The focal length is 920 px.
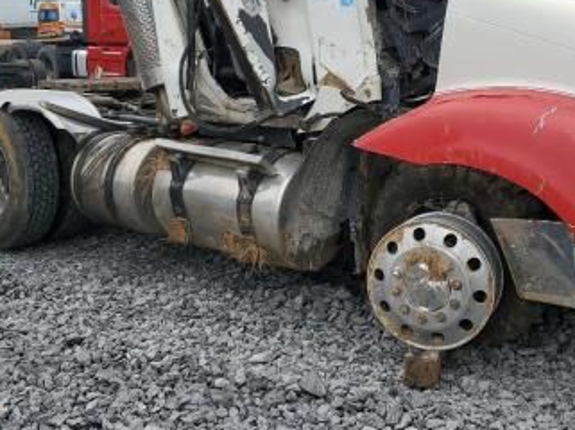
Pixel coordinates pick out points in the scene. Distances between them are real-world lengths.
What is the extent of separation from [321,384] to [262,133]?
159 centimetres

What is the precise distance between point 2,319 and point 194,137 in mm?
1381

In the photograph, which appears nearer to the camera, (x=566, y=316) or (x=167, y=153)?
(x=566, y=316)

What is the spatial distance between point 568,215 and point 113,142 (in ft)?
9.99

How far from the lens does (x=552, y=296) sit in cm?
350

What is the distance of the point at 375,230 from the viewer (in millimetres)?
4189

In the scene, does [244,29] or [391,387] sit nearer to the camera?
[391,387]

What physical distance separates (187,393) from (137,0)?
7.99ft

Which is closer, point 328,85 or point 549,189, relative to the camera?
point 549,189

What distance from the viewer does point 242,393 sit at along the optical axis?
3.83m

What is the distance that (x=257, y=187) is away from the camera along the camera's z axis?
4622 mm

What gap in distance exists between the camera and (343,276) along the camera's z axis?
518 cm

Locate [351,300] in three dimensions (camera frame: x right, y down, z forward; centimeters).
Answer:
(34, 44, 482)

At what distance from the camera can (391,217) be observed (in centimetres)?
409

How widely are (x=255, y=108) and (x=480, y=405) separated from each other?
82.4 inches

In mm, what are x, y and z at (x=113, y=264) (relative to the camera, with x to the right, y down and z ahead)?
(-1032, 289, 5701)

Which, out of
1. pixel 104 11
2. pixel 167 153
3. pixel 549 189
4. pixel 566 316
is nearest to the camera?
pixel 549 189

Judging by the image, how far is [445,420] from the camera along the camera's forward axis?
351 cm

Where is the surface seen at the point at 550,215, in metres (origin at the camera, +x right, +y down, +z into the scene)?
(1.05, 0.01, 3.61)

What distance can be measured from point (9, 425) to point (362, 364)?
143cm

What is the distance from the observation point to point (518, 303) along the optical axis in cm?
378

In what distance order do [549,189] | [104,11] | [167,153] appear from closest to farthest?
[549,189] < [167,153] < [104,11]

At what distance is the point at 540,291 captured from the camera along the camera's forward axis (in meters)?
3.52
